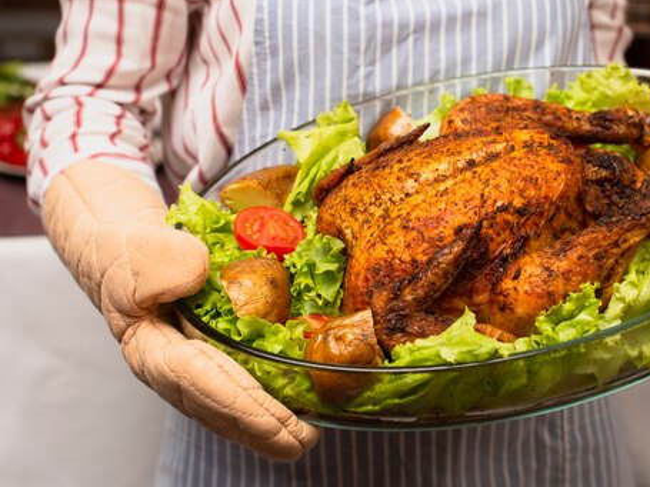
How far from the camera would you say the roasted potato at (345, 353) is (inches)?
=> 38.6
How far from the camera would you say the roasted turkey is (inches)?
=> 41.2
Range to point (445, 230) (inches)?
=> 40.9
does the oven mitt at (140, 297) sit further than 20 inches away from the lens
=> Yes
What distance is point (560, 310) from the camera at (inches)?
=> 39.6
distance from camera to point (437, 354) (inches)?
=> 38.4
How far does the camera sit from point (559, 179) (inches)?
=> 42.0
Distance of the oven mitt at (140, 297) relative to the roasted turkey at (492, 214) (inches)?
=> 8.4
